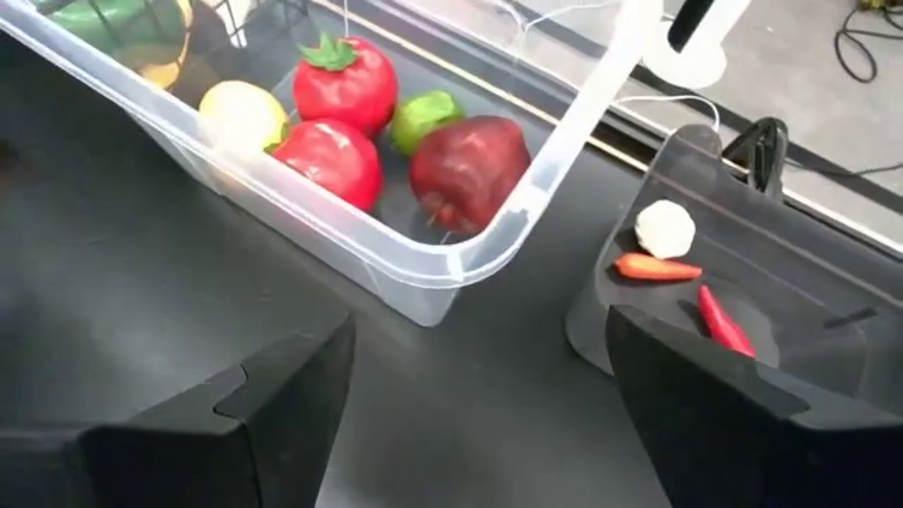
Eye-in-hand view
Operator: With zero at the image's left edge, would a horizontal ruler reading at the yellow lemon exceed one at the dark red apple?
Robot: no
Operator: Is it untrue that the yellow lemon is not right of the dark red apple?
Robot: no
